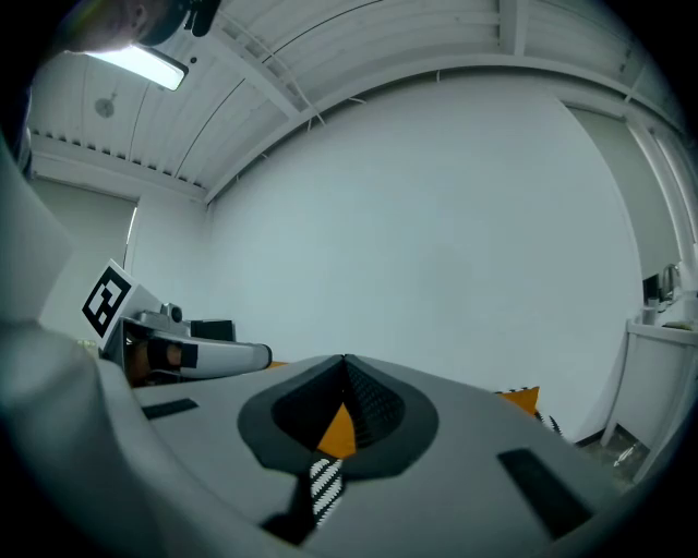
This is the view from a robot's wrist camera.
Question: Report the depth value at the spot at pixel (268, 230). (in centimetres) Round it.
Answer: 125 cm

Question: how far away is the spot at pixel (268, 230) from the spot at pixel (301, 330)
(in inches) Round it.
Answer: 33 in

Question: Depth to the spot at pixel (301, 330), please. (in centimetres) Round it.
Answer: 101 cm

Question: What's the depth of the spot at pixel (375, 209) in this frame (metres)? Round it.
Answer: 0.87 m

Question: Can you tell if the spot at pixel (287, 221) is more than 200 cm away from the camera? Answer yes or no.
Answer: No

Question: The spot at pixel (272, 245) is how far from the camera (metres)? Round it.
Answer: 1.22 m

